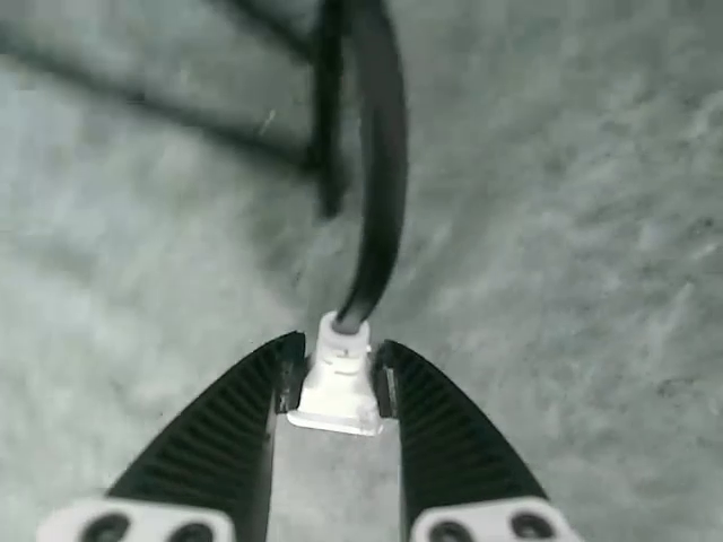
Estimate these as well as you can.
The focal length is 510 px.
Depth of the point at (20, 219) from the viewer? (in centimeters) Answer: The camera is 12.5cm from the point at (20, 219).
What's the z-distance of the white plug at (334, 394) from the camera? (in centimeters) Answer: It's about 11.9cm away.
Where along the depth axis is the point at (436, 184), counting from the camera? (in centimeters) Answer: It's about 12.0cm away.
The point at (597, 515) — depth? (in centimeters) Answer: It's roughly 16.9cm from the lens.
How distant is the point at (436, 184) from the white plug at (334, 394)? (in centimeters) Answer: Around 5.5cm.
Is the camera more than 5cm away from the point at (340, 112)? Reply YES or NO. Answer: YES
